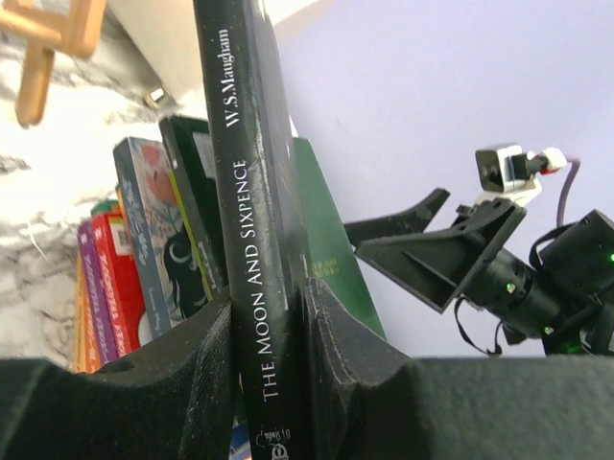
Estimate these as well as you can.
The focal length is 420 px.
Operator: Compute the depth of the spot at pixel x=601, y=128 in camera coordinates. Use centimeters.
Robot: About 65.6 centimetres.
Operator: What's the depth of the spot at pixel x=55, y=23 in this frame, in centimeters?
Robot: About 32.7 centimetres.
Operator: Quick one: depth of the spot at pixel x=519, y=198, in centimeters?
Robot: About 37.2 centimetres.
Operator: Seen from the camera, which is farther off, the spot at pixel x=17, y=238 or the spot at pixel x=419, y=190?
Robot: The spot at pixel x=419, y=190.
Operator: Quick one: depth of the spot at pixel x=556, y=182, in centimeters?
Robot: About 68.8 centimetres.
Operator: Work out how far the spot at pixel x=161, y=96 is from the camera's viewpoint. Use centimeters.
Robot: About 52.4 centimetres.
